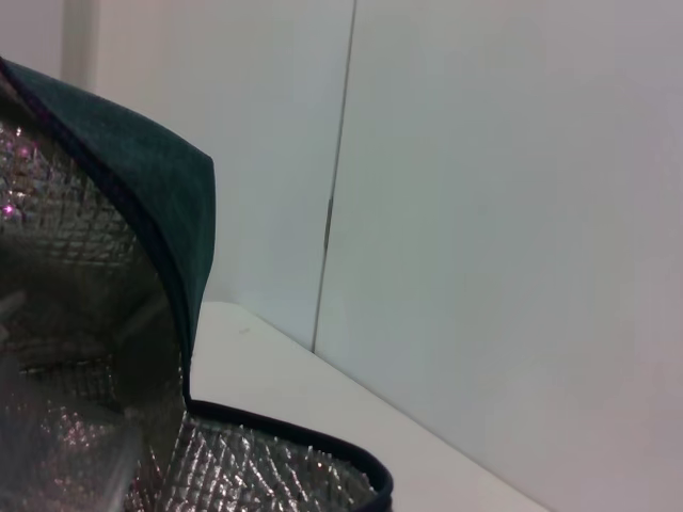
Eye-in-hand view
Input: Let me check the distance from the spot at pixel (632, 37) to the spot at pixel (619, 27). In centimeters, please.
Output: About 1.0 cm
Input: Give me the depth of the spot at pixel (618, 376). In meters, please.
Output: About 0.381 m
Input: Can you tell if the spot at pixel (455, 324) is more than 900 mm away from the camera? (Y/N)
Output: N
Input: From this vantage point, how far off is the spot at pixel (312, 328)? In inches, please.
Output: About 23.8 in
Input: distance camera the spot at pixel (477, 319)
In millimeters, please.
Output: About 456 mm
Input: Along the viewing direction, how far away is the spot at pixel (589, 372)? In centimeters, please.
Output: About 39.5 cm
